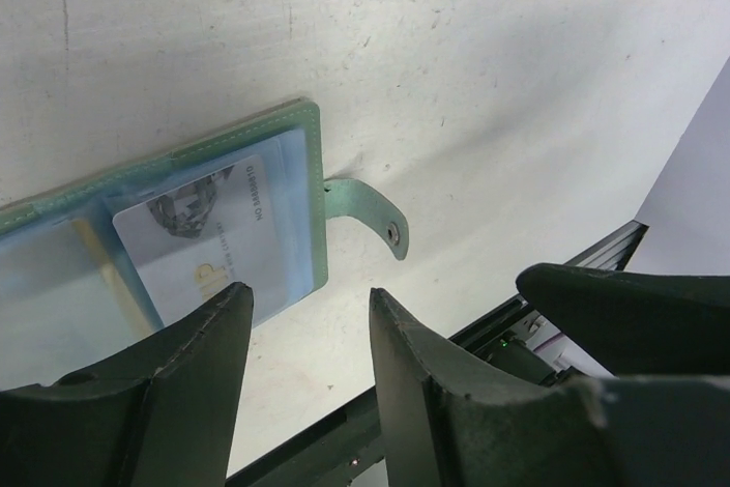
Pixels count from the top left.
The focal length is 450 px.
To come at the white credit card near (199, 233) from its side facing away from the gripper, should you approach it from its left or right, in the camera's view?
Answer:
left
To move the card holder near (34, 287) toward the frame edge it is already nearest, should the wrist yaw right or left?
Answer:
right
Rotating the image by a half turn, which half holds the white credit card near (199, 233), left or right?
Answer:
right
